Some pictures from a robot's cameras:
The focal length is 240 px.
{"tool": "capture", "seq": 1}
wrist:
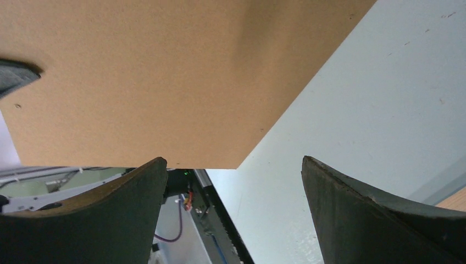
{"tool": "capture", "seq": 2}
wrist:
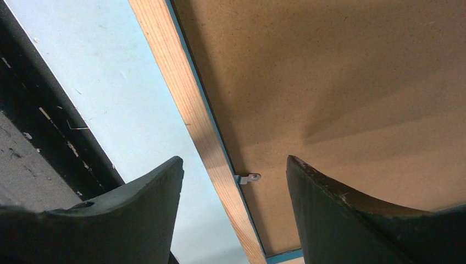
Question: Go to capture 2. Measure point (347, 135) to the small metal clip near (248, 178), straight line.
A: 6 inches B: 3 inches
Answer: B

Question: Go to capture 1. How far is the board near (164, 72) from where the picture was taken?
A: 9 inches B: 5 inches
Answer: A

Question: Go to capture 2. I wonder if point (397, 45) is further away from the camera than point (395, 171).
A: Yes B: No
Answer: B

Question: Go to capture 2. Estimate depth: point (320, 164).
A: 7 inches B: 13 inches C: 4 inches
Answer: A

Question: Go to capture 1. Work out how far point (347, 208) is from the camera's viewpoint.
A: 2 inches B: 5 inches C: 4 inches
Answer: C

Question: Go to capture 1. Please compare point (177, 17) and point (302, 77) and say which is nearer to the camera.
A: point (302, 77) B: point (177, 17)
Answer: B

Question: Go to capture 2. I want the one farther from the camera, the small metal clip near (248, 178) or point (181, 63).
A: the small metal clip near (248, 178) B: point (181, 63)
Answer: A

